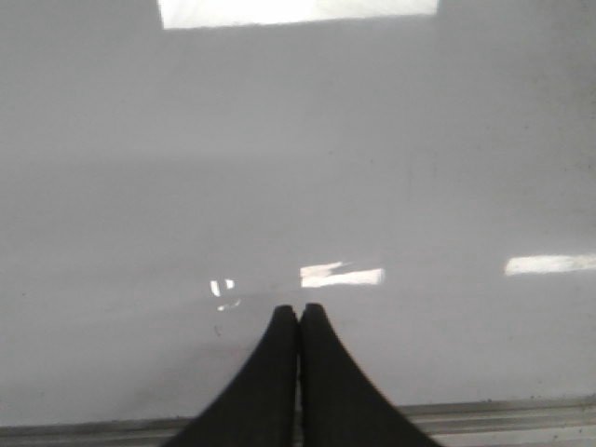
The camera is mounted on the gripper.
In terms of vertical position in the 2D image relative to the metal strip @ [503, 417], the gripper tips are further up.
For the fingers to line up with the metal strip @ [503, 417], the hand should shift 2.5 in right.
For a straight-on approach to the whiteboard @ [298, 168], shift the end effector 0.0 in left and 1.3 in up.
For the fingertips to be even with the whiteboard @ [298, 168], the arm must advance 1.8 in.
